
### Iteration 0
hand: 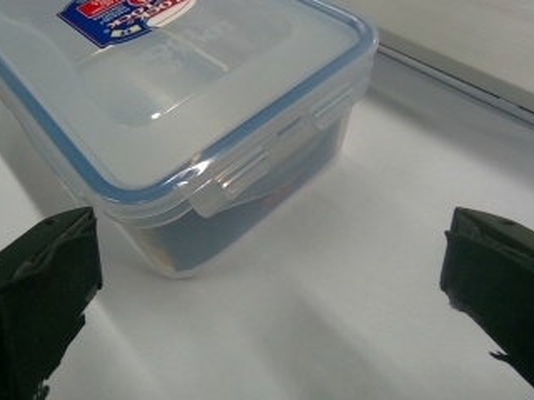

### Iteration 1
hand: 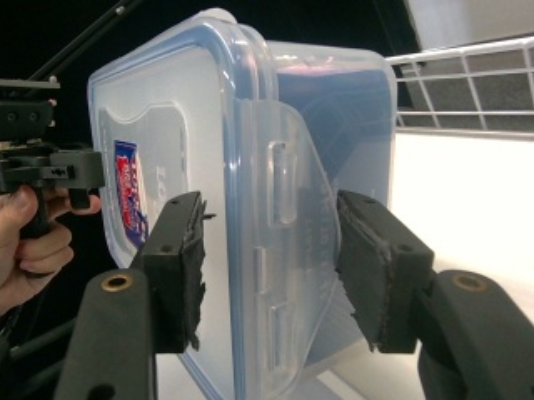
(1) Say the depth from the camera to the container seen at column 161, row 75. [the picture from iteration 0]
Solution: ~12 cm
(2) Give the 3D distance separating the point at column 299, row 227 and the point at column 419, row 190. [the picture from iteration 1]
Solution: ~40 cm
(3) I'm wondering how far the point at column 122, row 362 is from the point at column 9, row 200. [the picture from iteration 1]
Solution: ~26 cm
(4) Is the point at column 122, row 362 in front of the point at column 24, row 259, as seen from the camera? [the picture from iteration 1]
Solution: yes
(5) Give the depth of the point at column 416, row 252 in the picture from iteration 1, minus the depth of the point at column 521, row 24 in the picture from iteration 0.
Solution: -16 cm
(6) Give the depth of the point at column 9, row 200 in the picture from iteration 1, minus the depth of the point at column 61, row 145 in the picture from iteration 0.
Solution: 14 cm
